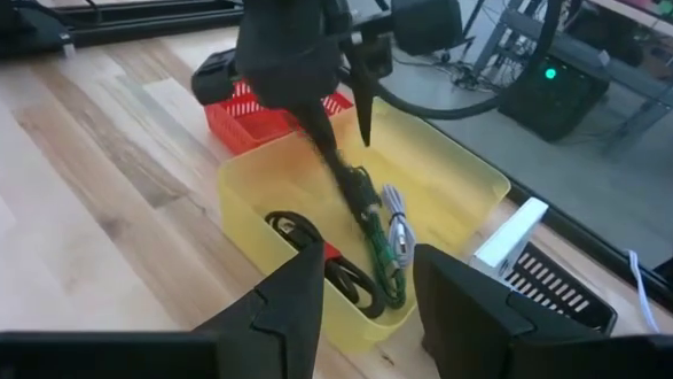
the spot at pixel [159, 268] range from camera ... 29.7 cm
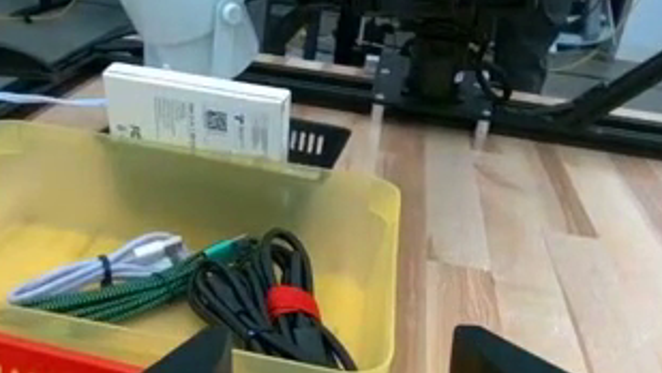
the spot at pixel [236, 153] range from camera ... 42.3 cm
